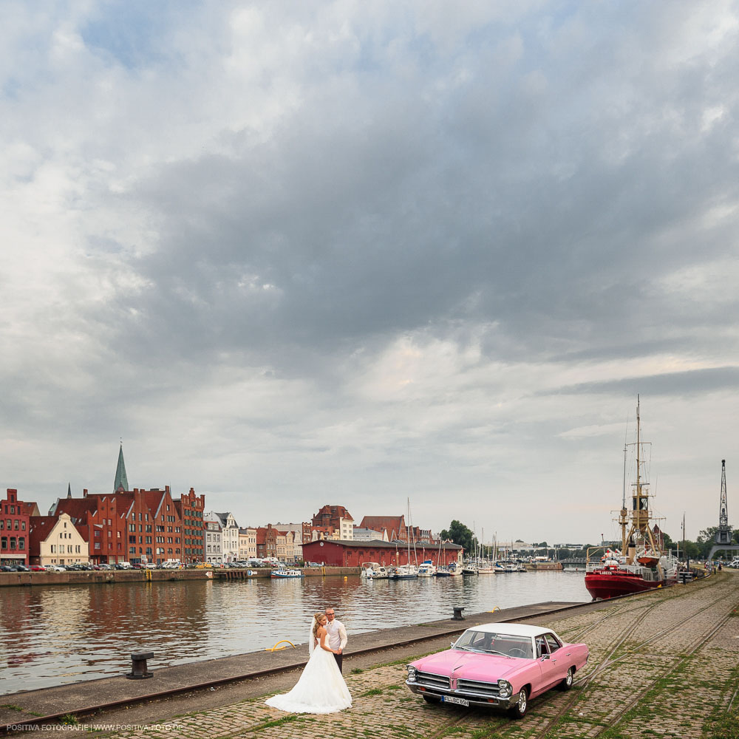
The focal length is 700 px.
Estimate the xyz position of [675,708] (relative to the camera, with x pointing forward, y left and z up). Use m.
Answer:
(16.28, -7.10, -7.87)

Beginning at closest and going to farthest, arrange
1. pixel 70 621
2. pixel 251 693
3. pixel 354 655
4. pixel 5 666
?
pixel 251 693
pixel 354 655
pixel 5 666
pixel 70 621

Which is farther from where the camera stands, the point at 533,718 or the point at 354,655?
the point at 354,655

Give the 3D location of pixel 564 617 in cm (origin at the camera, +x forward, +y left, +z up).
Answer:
(3878, -1078, -1372)

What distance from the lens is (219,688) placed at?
1880 cm

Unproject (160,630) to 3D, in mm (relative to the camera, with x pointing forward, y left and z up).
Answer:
(46469, 13847, -17327)

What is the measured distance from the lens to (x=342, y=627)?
56.5 ft

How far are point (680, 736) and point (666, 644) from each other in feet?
47.4

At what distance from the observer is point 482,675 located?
15.0 m

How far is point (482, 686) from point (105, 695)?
9.26 meters

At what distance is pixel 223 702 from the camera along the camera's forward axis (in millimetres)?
17016

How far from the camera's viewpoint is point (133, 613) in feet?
195

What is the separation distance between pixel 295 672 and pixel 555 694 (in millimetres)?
7735

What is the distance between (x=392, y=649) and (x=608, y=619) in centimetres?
1675

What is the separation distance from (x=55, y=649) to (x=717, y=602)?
45435 millimetres

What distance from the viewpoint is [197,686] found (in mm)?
18406

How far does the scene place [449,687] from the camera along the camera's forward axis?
15.2m

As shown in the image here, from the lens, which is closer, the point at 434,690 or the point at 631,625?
the point at 434,690

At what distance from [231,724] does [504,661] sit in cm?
604

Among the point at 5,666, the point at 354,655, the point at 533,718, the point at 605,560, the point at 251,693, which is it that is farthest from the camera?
the point at 605,560

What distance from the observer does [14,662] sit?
3444cm

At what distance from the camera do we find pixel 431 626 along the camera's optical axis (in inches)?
1283

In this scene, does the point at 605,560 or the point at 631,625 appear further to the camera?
the point at 605,560
